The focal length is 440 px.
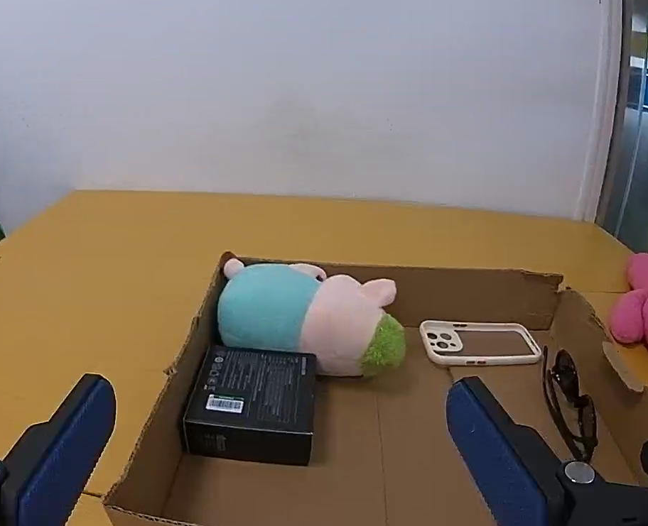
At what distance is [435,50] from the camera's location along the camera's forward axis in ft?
2.834

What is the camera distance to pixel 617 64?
86.0 cm

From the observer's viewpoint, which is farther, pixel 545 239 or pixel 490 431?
pixel 545 239

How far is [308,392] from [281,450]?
5.4cm

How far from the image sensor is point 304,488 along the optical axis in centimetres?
31.0

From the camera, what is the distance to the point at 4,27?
752 mm

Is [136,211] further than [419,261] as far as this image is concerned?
Yes

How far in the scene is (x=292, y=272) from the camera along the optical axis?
1.391 feet

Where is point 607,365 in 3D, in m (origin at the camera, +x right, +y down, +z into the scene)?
(0.312, 0.112, 0.396)

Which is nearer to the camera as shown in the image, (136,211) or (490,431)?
(490,431)

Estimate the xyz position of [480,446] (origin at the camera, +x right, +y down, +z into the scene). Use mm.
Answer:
(38, 44, 94)

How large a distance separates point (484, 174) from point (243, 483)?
90.3 centimetres

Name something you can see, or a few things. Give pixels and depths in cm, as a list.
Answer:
- teal-and-pink plush (302, 316): 39.7 cm
- black box (252, 405): 32.8 cm
- white phone case (483, 343): 50.3 cm

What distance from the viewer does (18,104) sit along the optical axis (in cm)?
84.4

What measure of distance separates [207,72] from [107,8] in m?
0.292

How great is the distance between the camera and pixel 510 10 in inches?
32.31

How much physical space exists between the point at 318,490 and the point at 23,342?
38.0cm

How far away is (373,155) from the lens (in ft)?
3.158
